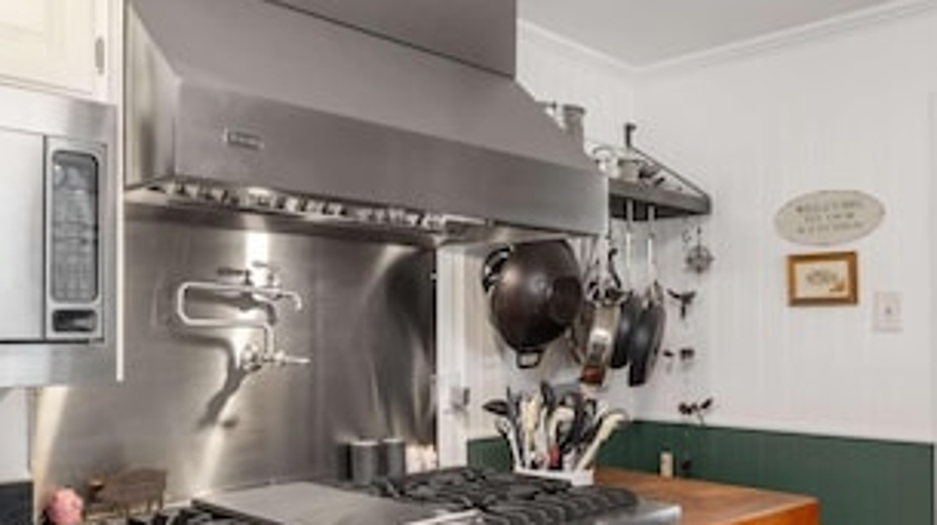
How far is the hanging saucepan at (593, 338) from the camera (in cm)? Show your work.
Opposite edges: (605, 289), (586, 385)
Real span ≈ 30.9 cm
Apparent span = √((605 − 586)² + (385 − 289)²) = 98 px
Focal length ≈ 970 px
Depth = focal length × real span / apparent span = 970 × 30.9 / 98 = 305.8 cm
